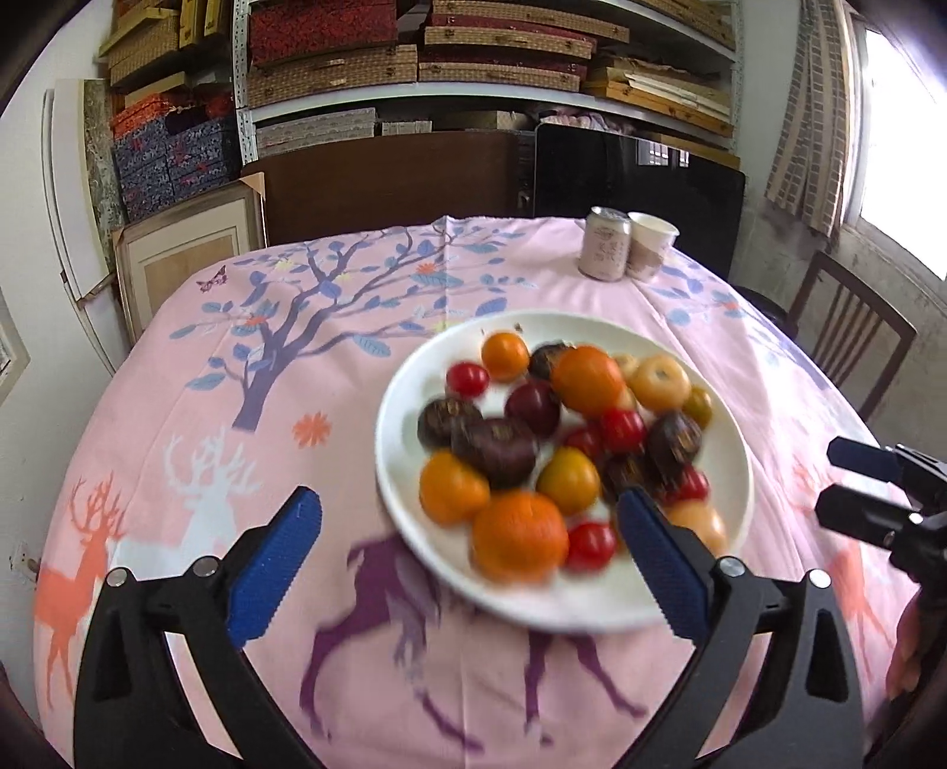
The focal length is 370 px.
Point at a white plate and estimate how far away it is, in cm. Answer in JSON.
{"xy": [613, 599], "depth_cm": 16.0}
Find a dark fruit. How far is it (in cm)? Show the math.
Location: (498, 447)
Endpoints: (453, 453), (537, 453)
Size in pixels = 537 - 453 = 84 px
True size: about 4.3 cm
Depth = focal length * true size / size in pixels = 370 * 4.3 / 84 = 18.9 cm
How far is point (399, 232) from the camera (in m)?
0.541
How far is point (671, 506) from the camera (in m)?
0.187
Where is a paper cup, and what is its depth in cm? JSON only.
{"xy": [652, 236], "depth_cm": 40.7}
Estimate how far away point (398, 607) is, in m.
0.168
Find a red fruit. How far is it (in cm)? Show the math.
Location: (468, 380)
Endpoints: (446, 380), (489, 380)
Size in pixels = 489 - 446 = 43 px
True size: about 3.1 cm
Depth = focal length * true size / size in pixels = 370 * 3.1 / 43 = 26.7 cm
